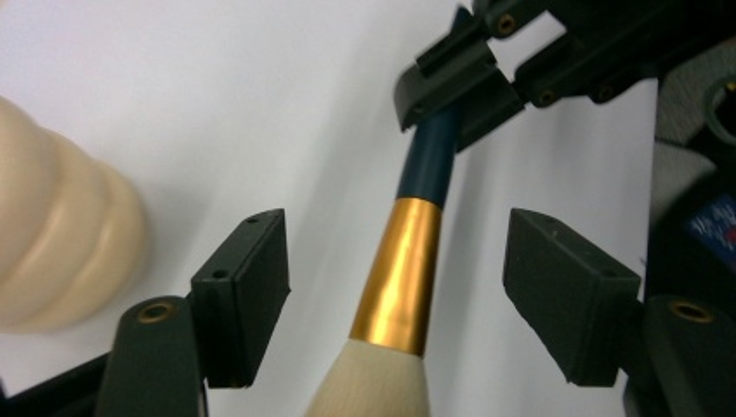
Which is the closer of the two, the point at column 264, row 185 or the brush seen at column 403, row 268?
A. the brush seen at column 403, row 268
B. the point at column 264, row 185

A.

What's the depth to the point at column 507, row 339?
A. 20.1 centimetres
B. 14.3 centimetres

A.

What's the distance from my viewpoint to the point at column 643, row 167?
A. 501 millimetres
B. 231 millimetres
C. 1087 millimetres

B.

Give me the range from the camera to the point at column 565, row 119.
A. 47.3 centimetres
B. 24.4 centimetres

B.

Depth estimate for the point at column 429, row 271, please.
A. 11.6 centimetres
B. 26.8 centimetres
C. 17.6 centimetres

A.

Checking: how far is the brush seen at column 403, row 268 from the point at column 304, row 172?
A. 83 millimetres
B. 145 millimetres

B.

